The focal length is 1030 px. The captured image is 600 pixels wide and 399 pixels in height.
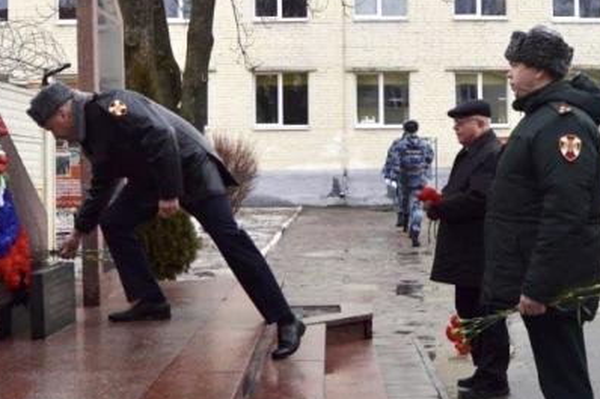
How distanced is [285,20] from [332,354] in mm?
21780

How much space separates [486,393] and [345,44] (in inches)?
881

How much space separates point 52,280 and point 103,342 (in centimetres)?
52

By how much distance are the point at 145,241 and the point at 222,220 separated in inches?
130

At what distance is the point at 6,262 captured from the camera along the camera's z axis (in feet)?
19.3

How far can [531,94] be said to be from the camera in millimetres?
4391

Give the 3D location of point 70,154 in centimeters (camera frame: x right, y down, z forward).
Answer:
(-419, -83, 1890)

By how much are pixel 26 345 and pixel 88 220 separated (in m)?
1.09

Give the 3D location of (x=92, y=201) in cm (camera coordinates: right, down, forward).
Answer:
(-127, 1, 637)

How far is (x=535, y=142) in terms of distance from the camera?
4.20 meters

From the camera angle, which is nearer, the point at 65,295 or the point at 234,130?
the point at 65,295

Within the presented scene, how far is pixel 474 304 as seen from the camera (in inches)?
263

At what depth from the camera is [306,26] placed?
28021mm

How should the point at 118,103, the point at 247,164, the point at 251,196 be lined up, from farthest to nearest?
the point at 251,196, the point at 247,164, the point at 118,103

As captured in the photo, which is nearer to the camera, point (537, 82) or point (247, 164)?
point (537, 82)

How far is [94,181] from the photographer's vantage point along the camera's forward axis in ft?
20.3

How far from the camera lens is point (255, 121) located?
2829cm

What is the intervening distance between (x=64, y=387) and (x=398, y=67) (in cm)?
2440

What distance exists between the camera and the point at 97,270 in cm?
737

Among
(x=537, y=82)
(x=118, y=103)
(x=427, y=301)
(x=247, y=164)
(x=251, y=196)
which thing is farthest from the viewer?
(x=251, y=196)

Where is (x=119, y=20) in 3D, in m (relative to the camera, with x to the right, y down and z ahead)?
(-1.50, -1.50, 8.58)

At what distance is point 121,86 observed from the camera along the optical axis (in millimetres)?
8582
